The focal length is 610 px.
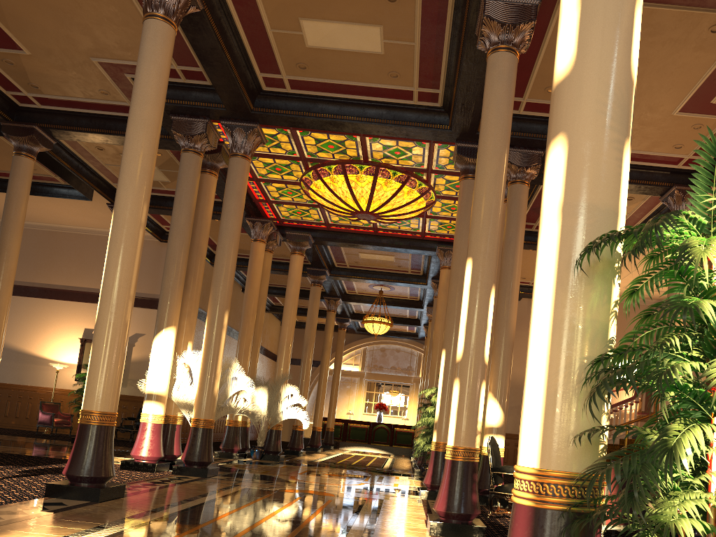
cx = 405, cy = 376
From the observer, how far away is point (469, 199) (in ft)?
33.3

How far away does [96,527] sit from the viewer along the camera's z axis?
4960 millimetres

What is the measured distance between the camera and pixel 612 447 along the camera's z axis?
14628 mm

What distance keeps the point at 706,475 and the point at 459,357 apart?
4.58 m

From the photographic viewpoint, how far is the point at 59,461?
10033 mm

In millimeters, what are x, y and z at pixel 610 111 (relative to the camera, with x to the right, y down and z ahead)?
(807, -1068, 2447)

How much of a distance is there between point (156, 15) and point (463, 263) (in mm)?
5437

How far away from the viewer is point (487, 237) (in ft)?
21.6

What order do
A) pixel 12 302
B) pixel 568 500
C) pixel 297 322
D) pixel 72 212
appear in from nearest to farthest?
pixel 568 500 → pixel 72 212 → pixel 12 302 → pixel 297 322

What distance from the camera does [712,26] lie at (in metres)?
7.30

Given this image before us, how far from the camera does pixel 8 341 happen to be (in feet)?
60.3

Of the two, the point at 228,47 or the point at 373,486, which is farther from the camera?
the point at 373,486

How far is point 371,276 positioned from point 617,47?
58.3ft

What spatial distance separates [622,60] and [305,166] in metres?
10.6

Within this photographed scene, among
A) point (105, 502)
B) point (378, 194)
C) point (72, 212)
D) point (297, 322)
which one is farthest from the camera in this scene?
point (297, 322)

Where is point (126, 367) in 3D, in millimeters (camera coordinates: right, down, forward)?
(-8416, -283, 18330)

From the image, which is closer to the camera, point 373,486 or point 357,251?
point 373,486

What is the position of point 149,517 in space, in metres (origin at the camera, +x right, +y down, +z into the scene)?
(-2.37, 1.31, 5.68)

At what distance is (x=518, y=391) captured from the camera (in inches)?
813

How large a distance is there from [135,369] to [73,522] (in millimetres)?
14375

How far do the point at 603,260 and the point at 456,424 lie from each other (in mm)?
4149

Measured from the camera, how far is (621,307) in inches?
814

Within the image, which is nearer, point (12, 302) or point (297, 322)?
point (12, 302)
